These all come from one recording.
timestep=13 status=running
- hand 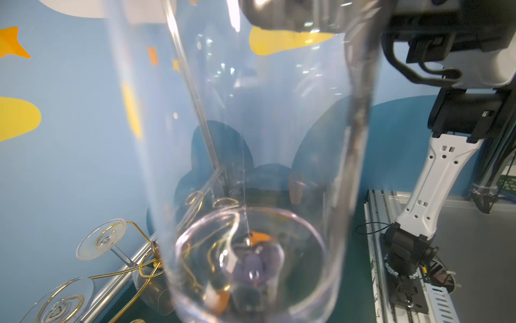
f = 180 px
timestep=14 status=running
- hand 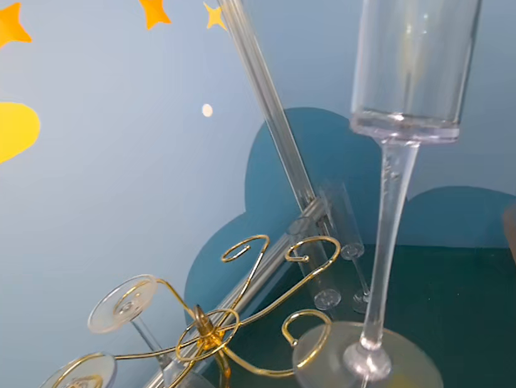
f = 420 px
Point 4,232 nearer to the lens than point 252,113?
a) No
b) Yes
b) Yes
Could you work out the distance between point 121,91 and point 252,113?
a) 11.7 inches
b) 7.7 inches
a) 11.7 inches
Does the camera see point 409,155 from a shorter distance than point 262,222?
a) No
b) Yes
b) Yes
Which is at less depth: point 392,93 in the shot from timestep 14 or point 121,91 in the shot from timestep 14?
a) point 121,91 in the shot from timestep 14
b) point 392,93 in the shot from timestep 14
b) point 392,93 in the shot from timestep 14
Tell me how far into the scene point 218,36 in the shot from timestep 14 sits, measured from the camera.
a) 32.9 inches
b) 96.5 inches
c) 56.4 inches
a) 32.9 inches
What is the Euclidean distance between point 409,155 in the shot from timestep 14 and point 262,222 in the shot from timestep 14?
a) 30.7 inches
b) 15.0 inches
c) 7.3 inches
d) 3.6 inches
a) 30.7 inches
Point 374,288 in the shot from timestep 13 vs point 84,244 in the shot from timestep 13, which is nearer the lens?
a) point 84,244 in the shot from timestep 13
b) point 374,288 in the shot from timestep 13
a) point 84,244 in the shot from timestep 13
